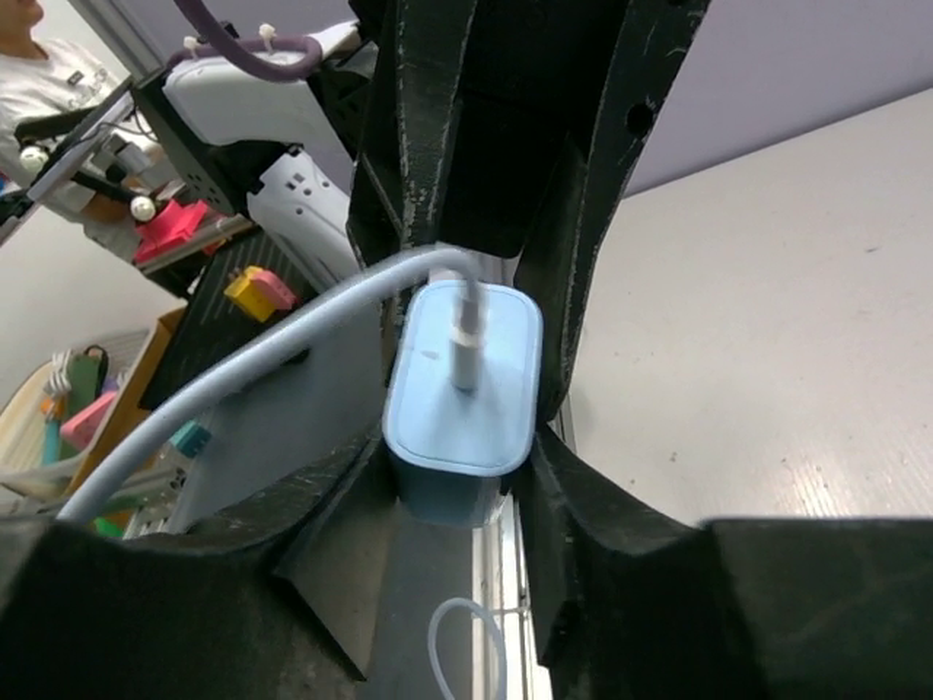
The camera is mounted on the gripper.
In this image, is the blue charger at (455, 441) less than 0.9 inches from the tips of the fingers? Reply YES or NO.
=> NO.
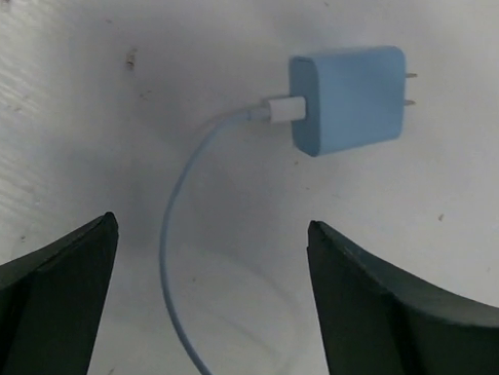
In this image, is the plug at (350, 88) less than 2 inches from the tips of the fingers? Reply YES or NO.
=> NO.
